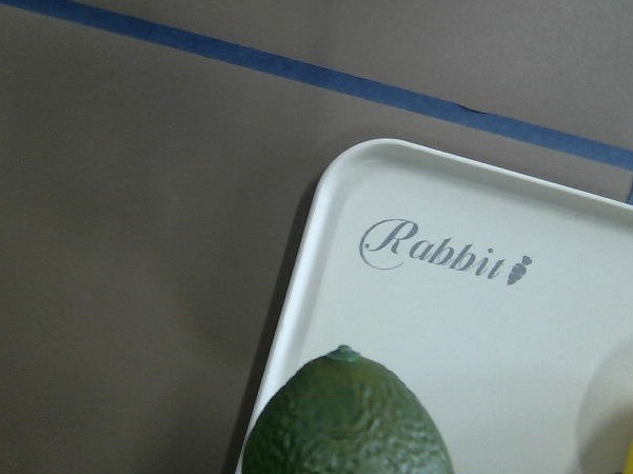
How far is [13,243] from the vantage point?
246 millimetres

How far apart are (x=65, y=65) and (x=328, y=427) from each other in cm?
22.2

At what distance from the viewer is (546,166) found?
25.6cm

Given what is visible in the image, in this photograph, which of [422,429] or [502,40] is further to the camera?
[502,40]

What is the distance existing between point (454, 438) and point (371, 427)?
0.16 metres

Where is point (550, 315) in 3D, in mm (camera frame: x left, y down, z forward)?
(-122, 41, 258)

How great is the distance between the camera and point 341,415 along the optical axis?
0.12m

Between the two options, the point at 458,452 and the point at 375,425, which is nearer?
the point at 375,425

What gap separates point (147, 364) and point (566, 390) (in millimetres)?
219

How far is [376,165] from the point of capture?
0.25 meters

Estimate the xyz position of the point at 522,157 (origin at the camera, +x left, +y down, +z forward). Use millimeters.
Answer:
(-107, -41, 255)

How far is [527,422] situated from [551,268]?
8.3 centimetres

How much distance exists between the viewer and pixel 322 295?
0.25 m

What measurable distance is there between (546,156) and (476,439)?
0.501 ft

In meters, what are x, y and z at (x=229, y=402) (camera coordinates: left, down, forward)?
(0.045, 0.086, 0.254)

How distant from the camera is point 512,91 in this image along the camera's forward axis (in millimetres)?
254

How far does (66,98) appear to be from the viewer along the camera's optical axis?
9.62 inches

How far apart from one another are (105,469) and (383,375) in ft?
0.63

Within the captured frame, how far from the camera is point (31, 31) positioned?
24.2 centimetres

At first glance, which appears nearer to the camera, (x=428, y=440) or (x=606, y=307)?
(x=428, y=440)

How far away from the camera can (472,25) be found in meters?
0.25
